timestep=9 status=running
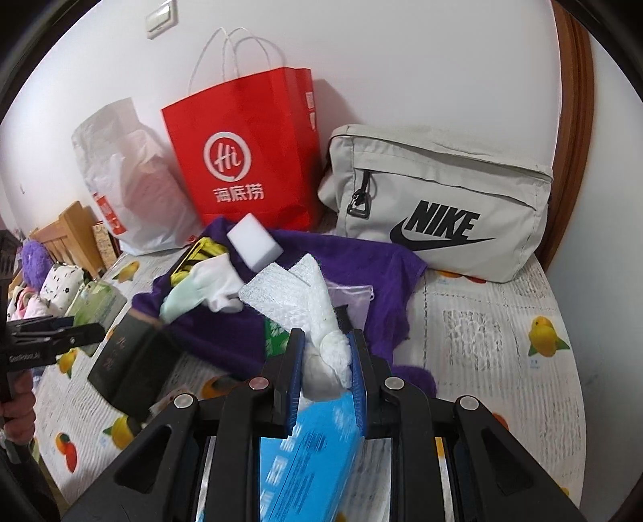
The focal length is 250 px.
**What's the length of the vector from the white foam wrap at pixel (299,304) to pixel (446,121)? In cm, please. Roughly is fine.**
41 centimeters

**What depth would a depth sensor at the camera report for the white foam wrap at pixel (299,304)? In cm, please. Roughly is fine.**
13 centimeters

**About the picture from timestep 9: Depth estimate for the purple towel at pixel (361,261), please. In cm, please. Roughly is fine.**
33 centimeters

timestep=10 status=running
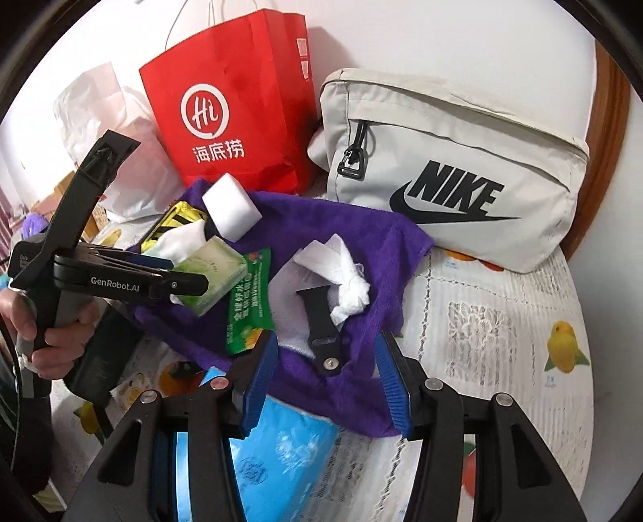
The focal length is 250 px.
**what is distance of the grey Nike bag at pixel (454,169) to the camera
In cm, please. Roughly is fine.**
20 centimeters

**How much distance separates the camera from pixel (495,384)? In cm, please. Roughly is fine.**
16 centimeters

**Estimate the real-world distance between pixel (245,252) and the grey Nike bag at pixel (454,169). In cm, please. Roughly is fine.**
24 centimeters

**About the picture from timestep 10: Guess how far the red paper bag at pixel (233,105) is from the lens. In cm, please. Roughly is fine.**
24 centimeters

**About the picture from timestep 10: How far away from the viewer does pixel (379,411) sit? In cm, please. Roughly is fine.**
14 centimeters

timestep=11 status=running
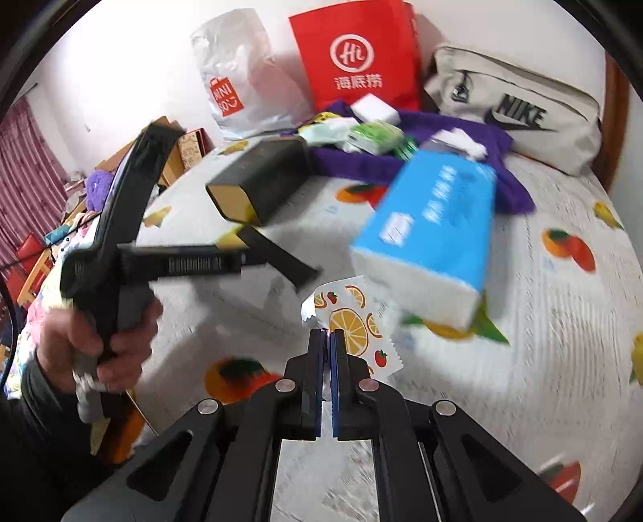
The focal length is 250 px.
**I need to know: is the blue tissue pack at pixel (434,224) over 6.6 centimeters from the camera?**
yes

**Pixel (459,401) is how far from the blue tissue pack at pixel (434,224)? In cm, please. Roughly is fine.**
12 centimeters

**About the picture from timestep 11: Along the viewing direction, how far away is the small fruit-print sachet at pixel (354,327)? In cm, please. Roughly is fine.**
13 centimeters

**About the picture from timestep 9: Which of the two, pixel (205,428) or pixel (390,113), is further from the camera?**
pixel (390,113)

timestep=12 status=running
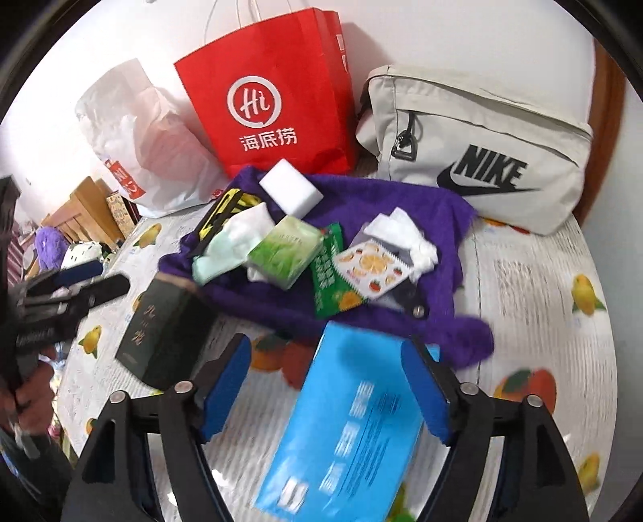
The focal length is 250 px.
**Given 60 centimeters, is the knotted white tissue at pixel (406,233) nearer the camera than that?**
yes

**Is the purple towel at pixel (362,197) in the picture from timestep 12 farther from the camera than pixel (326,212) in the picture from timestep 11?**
yes

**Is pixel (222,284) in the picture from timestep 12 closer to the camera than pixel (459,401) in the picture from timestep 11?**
no

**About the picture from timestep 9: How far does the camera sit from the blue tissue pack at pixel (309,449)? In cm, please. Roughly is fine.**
14 centimeters

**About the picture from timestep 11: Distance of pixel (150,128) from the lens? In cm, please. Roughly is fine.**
11 centimeters

